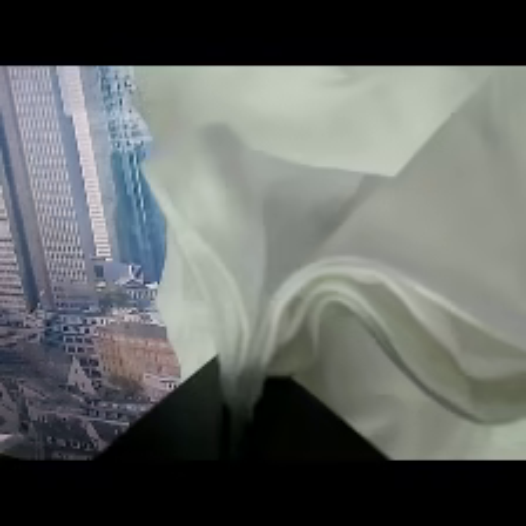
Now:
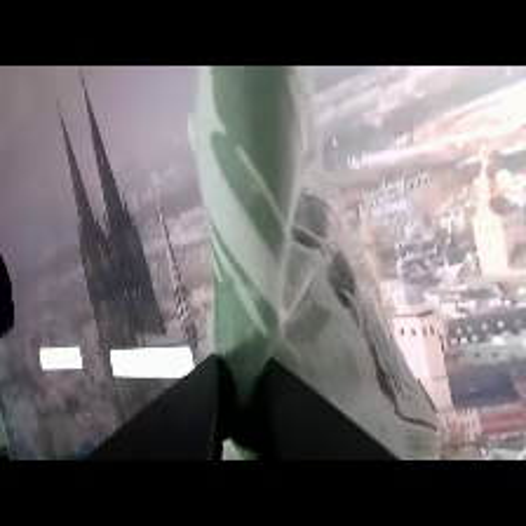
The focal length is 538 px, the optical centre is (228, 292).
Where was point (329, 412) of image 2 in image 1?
on the gripper
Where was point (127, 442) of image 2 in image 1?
on the gripper
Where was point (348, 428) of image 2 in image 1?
on the gripper
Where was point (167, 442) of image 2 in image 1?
on the gripper
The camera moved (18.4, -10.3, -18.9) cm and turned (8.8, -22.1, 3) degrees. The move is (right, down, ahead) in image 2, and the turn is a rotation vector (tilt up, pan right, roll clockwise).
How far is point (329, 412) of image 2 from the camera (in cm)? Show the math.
Same point in image 1: it moves with the camera, so can't triangulate
Depth by eye ≈ 14.2 cm
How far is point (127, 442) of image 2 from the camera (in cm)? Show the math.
Same point in image 1: it moves with the camera, so can't triangulate
Depth by eye ≈ 12.8 cm
